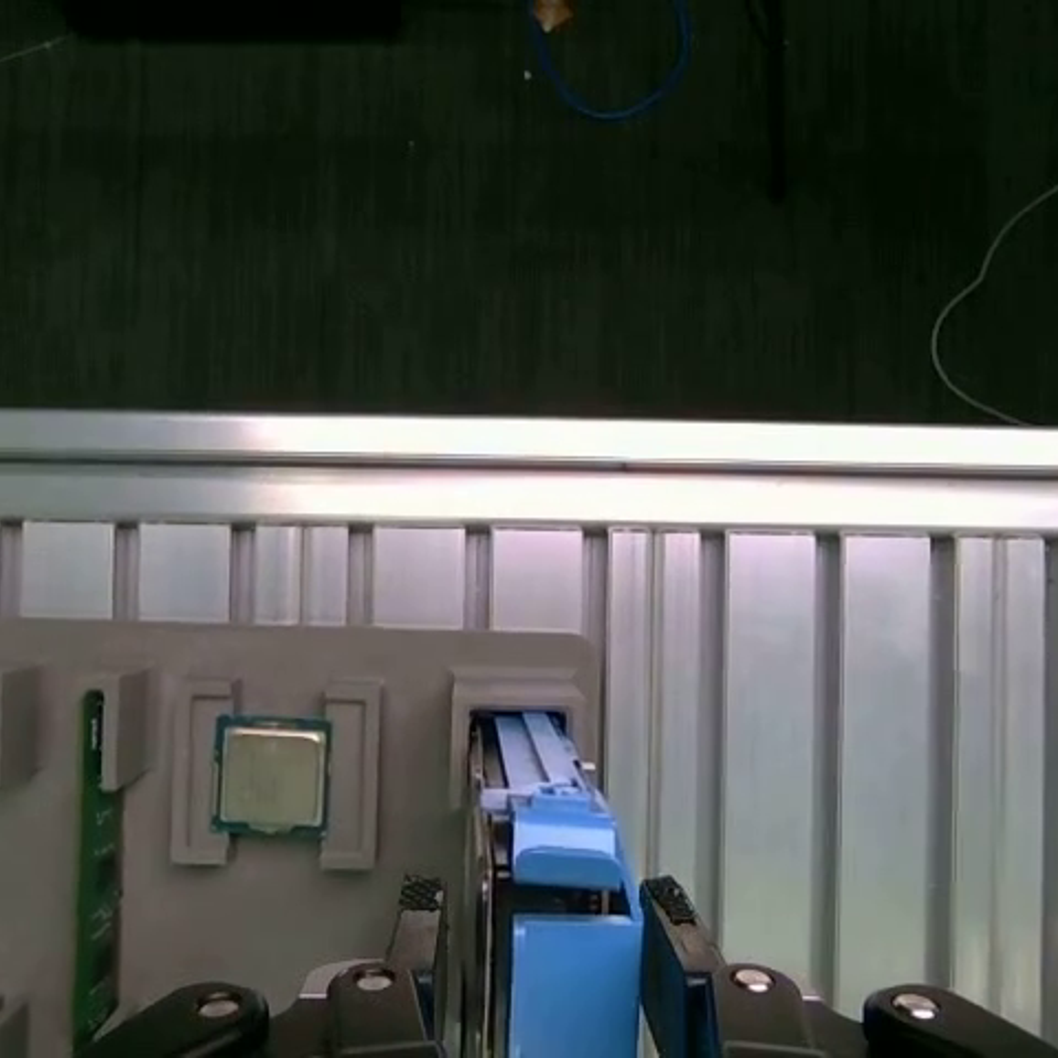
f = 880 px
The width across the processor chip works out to 35 mm.
